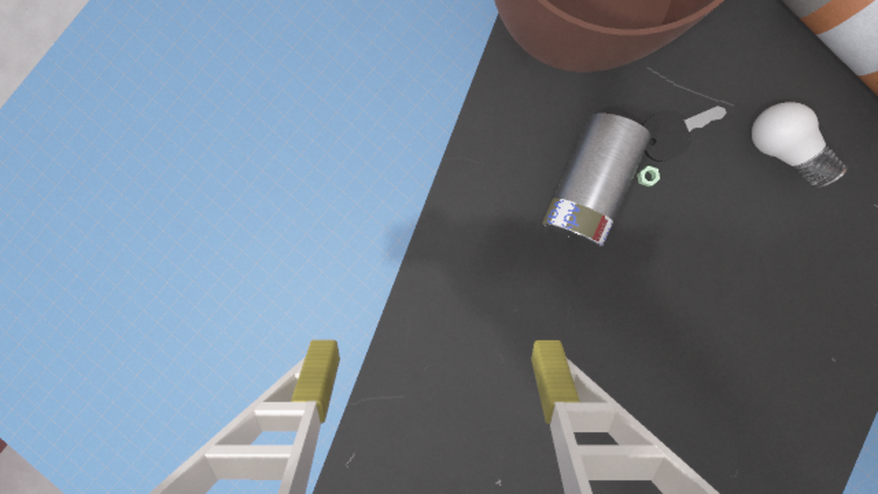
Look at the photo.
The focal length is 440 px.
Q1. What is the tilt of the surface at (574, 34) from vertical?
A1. about 1 degree

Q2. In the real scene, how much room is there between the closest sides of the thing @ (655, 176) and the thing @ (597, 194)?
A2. about 1 centimeter

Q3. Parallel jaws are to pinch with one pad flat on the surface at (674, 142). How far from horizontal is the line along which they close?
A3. about 90 degrees

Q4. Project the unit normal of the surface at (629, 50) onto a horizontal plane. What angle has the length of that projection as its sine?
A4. about 88 degrees

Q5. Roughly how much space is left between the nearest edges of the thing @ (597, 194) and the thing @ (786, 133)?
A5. about 6 centimeters

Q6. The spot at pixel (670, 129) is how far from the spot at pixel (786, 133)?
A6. about 5 centimeters

